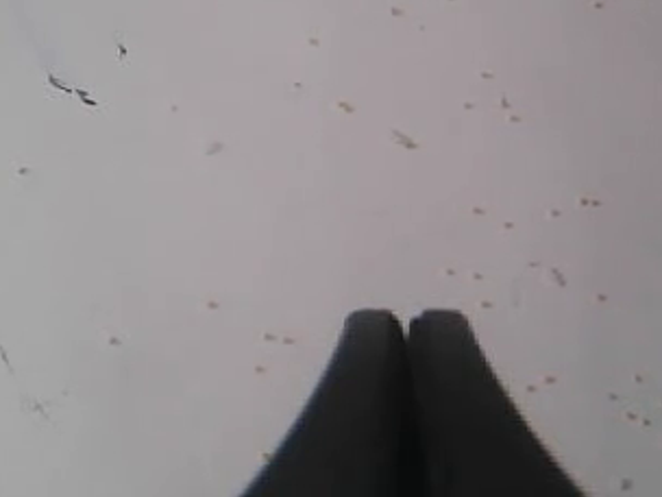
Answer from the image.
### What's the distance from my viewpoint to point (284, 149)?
28.7 centimeters.

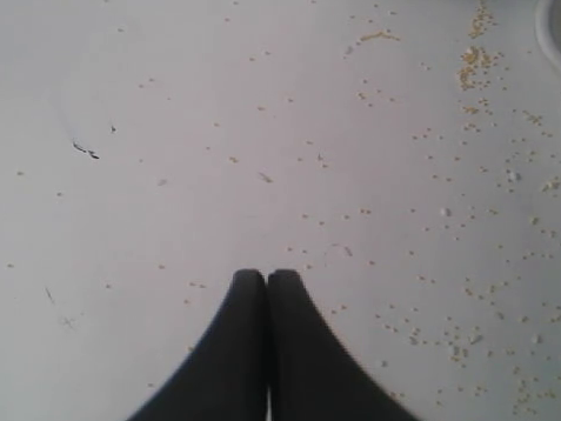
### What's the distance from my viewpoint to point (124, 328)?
27.5 centimeters.

